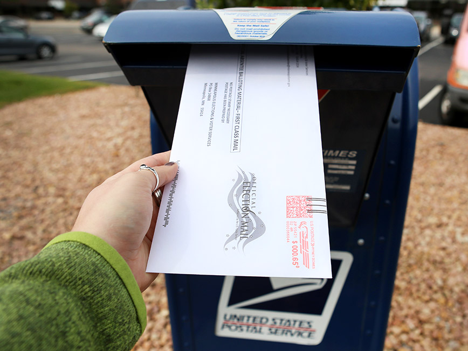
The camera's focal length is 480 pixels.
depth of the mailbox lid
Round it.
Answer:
about 74 centimetres
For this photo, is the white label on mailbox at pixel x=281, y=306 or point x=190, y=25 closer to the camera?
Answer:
point x=190, y=25
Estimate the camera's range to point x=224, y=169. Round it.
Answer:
about 72 centimetres
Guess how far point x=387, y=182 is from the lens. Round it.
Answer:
about 99 centimetres
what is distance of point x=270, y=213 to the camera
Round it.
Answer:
about 69 centimetres
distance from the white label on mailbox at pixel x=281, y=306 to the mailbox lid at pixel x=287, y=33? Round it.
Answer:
about 63 centimetres
